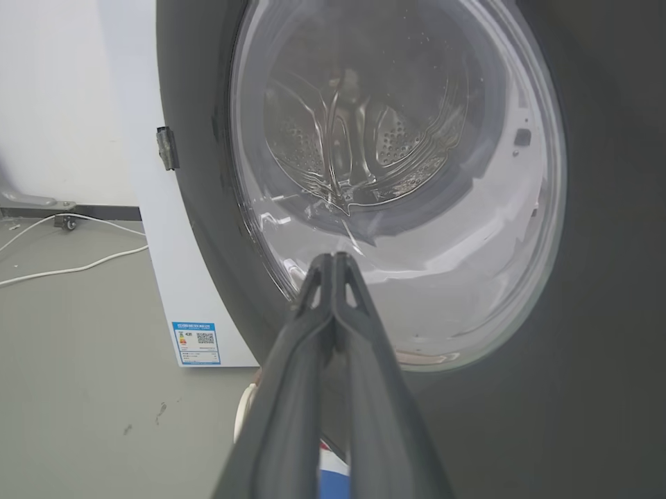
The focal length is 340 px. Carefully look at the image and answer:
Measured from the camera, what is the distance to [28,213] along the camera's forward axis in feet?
3.451

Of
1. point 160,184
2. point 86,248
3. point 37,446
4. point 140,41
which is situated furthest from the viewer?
point 86,248

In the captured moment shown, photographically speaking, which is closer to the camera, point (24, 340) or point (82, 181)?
point (24, 340)

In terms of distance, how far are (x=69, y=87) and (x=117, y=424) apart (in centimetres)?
84.2

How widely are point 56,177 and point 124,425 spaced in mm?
821

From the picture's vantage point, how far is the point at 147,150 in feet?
1.347

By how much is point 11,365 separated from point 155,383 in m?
0.290

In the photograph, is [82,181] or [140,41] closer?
[140,41]

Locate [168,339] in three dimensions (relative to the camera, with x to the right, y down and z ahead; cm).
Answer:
(-34.2, 18.7, 72.6)

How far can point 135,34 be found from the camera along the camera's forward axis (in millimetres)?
345

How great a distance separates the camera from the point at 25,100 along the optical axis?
2.910ft

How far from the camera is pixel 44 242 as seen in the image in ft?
3.255

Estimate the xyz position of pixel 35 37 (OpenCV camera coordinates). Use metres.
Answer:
(-0.724, -0.517, 0.803)

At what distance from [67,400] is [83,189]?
690mm

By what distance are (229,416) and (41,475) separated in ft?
0.896

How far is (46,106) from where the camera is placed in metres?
0.898

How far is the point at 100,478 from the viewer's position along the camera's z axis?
503 millimetres

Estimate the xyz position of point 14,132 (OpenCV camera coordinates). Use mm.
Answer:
(-878, -323, 931)

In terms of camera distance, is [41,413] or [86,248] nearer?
[41,413]

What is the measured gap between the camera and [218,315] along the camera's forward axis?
565 millimetres

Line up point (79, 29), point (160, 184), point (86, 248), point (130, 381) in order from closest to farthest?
point (160, 184), point (130, 381), point (79, 29), point (86, 248)

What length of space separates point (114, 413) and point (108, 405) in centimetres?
2.3

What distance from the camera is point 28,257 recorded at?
930 millimetres
